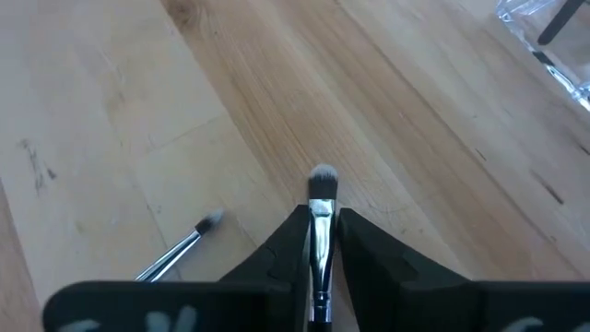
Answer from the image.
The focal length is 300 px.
The distance separating the makeup brush at (154, 272) from the fingertips is 0.058 m.
